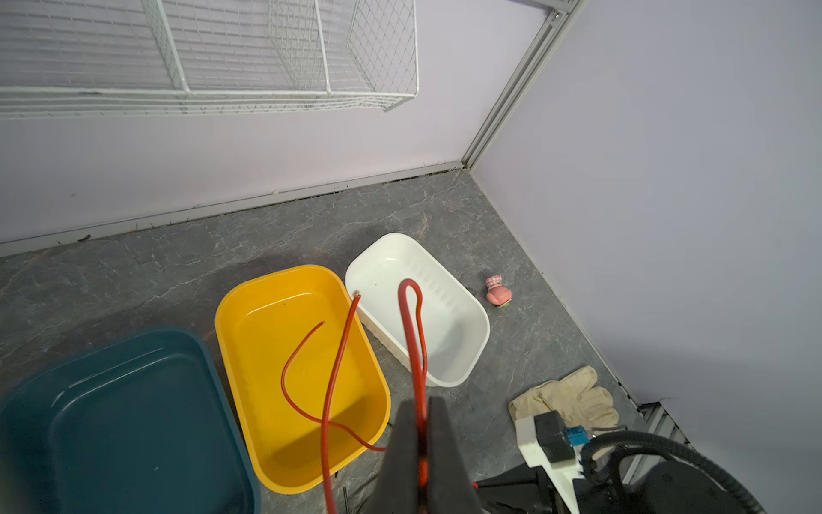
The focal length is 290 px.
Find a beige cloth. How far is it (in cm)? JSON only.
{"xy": [580, 400], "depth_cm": 56.2}
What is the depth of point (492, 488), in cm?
33.0
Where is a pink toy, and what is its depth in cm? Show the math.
Pixel: (498, 295)
Edge pixels: (488, 278), (505, 305)
Apparent size = √((505 − 488)² + (305 − 278)²) = 32 px
True size ≈ 6.2 cm
Distance = focal length × true size / apparent size = 290 × 6.2 / 32 = 56.2 cm
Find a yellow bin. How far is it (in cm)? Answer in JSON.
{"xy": [269, 311], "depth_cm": 43.5}
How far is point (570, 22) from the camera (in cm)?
57.2
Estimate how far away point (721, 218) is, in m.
0.488
